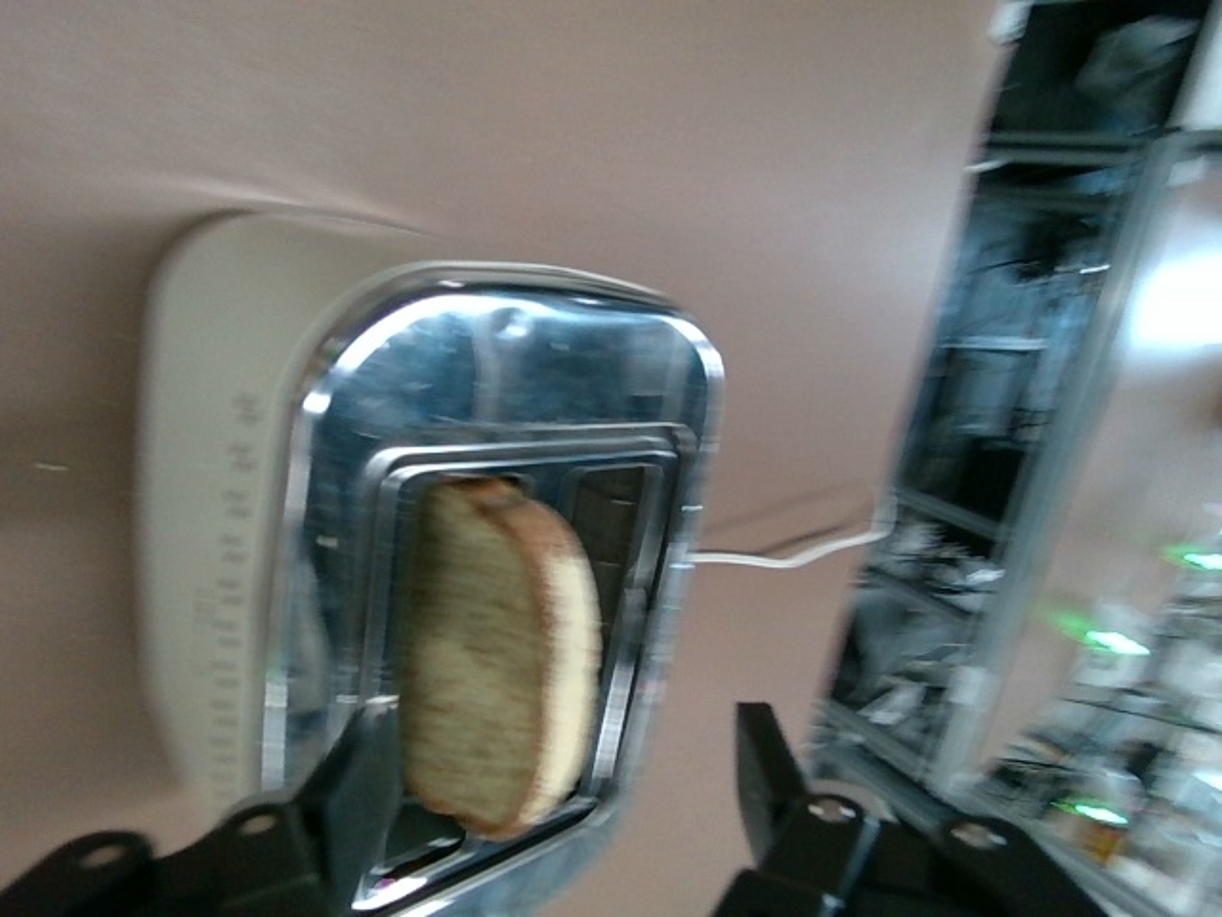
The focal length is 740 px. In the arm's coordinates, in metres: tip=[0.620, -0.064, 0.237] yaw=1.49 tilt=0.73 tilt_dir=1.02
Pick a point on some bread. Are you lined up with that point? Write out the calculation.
Bread: pixel (493, 652)
Going straight down, the gripper lands at: (450, 617)
Gap right in the image ≈ 0.007 m
Gap up in the image ≈ -0.008 m
Image right, in the arm's axes = (cos(yaw), sin(yaw)) = (cos(1.49), sin(1.49)) = (0.081, 0.997)
Image up, in the arm's axes = (-sin(yaw), cos(yaw)) = (-0.997, 0.081)
Move = gap right * image right + gap up * image up = 0.007 * (0.081, 0.997) + (-0.008) * (-0.997, 0.081) = (0.009, 0.006) m
New position = tip + move = (0.620, -0.064) + (0.009, 0.006) = (0.629, -0.058) m
Distance to move = sqrt(0.009^2 + 0.006^2) = 0.011 m
Lined up (within 0.02 m)? 0.011 < 0.02, so yes
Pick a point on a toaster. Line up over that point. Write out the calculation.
Toaster: pixel (380, 554)
Going straight down, the gripper lands at: (450, 617)
Gap right in the image ≈ -0.014 m
Gap up in the image ≈ 0.022 m
Image right, in the arm's axes = (cos(yaw), sin(yaw)) = (cos(1.49), sin(1.49)) = (0.081, 0.997)
Image up, in the arm's axes = (-sin(yaw), cos(yaw)) = (-0.997, 0.081)
Move = gap right * image right + gap up * image up = -0.014 * (0.081, 0.997) + 0.022 * (-0.997, 0.081) = (-0.023, -0.012) m
New position = tip + move = (0.620, -0.064) + (-0.023, -0.012) = (0.597, -0.076) m
Distance to move = sqrt((-0.023)^2 + (-0.012)^2) = 0.026 m
Lined up to begin with (within 0.02 m)? 0.026 >= 0.02, so no
